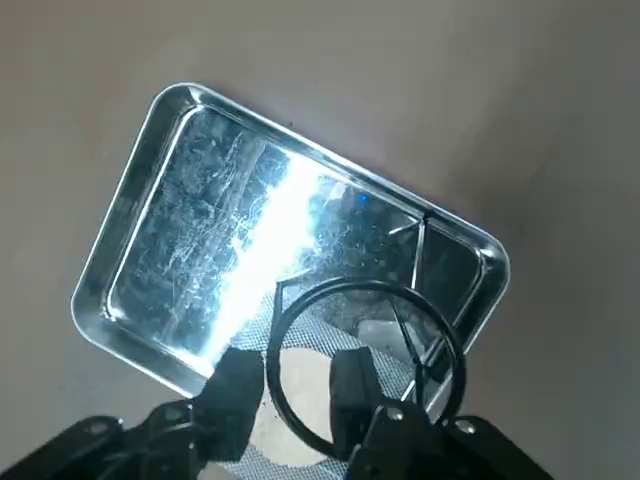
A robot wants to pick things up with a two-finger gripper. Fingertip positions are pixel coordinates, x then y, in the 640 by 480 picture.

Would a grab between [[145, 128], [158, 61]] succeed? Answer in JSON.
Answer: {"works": false, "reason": "finger_hits_object"}

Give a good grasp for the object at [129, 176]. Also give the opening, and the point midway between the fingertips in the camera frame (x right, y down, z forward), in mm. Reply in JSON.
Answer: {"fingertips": [[264, 161], [300, 104]], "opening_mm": 46, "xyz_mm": [-28, -76, 264]}

